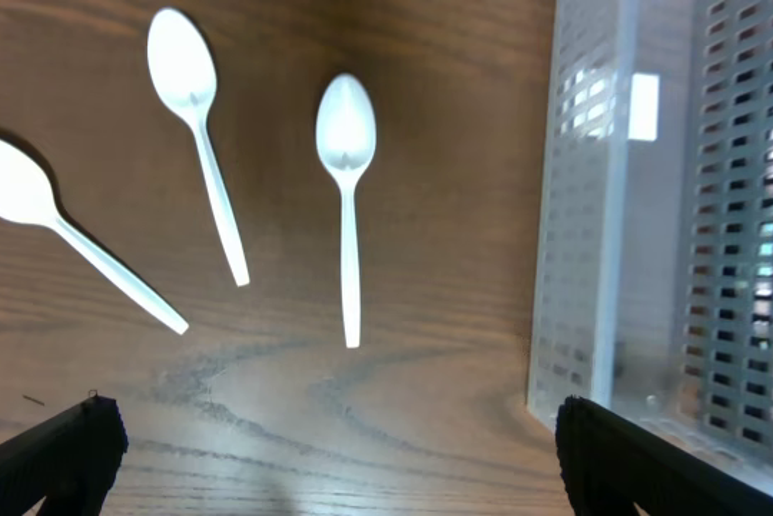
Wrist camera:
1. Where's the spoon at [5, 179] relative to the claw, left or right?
left
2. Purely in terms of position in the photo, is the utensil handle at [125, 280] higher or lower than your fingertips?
higher
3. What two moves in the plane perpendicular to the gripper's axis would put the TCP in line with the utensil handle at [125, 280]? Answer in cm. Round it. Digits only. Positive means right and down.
(-13, 7)
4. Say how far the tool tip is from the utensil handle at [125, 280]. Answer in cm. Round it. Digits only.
23
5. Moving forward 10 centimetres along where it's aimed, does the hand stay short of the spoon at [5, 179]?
yes
